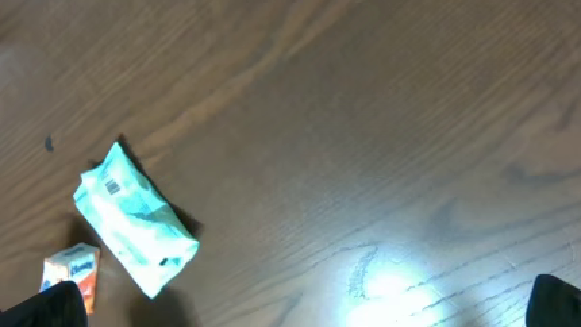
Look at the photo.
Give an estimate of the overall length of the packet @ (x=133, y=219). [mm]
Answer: 130 millimetres
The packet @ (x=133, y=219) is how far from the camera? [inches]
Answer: 16.1 inches
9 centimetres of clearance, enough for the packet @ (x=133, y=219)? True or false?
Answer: true
